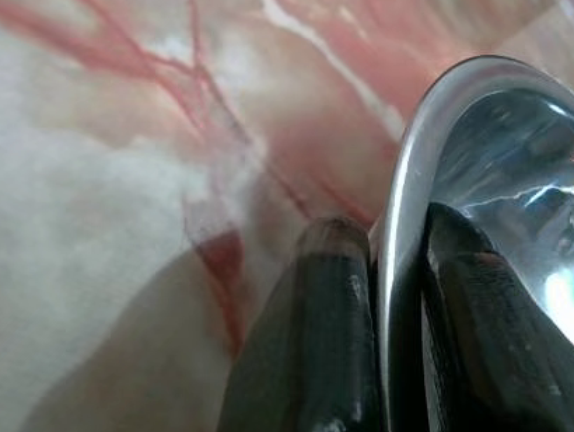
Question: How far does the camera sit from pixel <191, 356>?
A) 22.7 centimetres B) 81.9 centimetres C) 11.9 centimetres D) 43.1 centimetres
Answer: C

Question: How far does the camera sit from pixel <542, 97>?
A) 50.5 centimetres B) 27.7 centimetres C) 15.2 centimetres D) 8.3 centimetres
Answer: C

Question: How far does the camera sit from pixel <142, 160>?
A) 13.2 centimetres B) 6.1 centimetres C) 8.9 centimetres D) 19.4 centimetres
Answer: A

